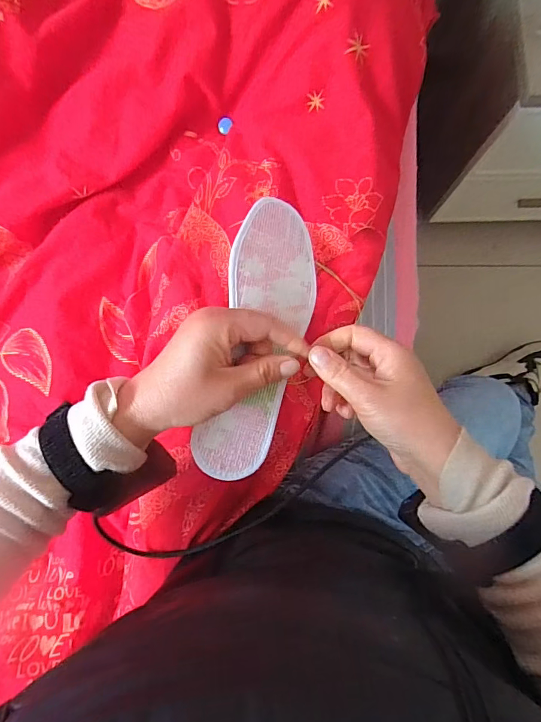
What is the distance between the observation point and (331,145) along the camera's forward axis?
461mm

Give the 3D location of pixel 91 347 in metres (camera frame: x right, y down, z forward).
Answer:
(-0.199, -0.015, 0.478)

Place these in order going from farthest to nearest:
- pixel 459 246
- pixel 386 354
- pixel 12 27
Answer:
pixel 459 246, pixel 12 27, pixel 386 354

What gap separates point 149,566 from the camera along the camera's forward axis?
402 mm

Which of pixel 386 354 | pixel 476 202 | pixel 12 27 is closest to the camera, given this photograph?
pixel 386 354

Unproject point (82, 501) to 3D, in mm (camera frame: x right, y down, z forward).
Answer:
(-127, 95, 291)

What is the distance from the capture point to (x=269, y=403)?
1.150 feet

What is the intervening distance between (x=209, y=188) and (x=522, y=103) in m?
0.504

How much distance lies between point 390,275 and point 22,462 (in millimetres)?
456

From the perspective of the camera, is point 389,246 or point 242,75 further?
point 389,246

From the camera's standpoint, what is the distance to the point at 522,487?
0.889ft

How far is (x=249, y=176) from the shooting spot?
0.465 m

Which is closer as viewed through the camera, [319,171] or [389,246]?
[319,171]

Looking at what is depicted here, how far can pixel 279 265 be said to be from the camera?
37.7cm

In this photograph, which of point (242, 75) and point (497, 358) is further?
point (497, 358)

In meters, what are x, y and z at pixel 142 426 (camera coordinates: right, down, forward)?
(-0.087, 0.044, 0.292)

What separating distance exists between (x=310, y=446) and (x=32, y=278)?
1.286ft

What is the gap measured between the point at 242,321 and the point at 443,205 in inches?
32.25

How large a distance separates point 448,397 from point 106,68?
1.811 ft

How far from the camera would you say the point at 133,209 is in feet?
1.670

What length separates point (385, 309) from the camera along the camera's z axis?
0.553 meters

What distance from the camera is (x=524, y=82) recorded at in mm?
625

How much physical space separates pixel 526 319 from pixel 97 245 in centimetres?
99.4
